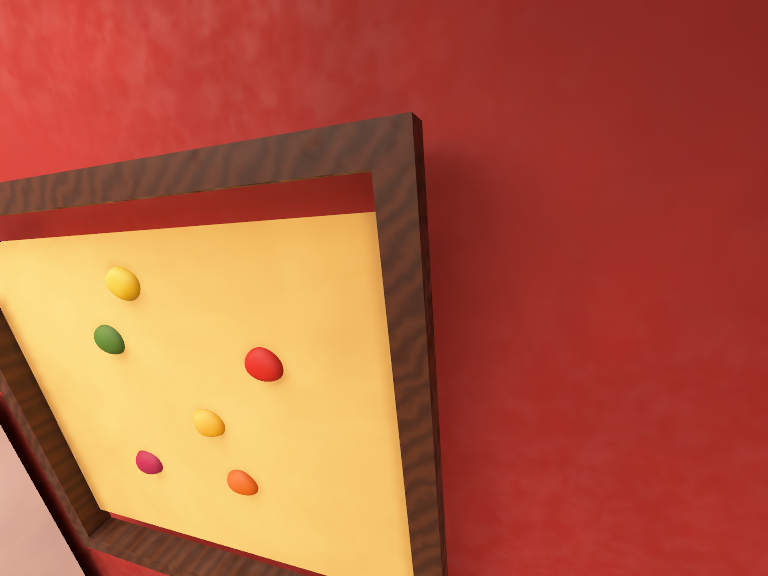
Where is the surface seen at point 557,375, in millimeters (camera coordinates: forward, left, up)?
(496, -268, -135)

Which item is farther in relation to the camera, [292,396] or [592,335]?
[292,396]

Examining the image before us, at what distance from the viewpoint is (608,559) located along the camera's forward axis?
0.58m

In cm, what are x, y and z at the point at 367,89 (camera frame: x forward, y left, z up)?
(44.3, 2.3, 27.4)

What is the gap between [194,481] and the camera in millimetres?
746

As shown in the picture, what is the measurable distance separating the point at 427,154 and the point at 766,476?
663mm

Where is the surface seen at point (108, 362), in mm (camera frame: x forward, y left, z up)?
(692, 594, -161)

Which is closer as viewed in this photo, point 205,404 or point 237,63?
point 237,63

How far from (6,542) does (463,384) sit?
1.54 metres

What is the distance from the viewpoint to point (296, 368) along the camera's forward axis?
0.55 m

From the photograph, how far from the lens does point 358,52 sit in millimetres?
431

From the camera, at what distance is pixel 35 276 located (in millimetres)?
668

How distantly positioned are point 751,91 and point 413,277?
1.328 ft

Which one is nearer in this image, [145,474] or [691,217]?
[691,217]

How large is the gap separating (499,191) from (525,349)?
9.55 inches

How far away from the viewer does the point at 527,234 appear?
17.48 inches

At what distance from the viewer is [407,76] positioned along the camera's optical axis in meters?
0.42

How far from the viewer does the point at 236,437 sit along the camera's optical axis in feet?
2.13

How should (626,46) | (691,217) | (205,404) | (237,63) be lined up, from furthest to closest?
(205,404) > (237,63) > (691,217) > (626,46)

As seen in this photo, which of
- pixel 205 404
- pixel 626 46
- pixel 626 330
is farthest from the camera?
pixel 205 404

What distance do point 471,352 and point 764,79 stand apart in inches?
17.75

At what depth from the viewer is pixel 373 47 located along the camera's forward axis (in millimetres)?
424

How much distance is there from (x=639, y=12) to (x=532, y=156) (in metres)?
0.17
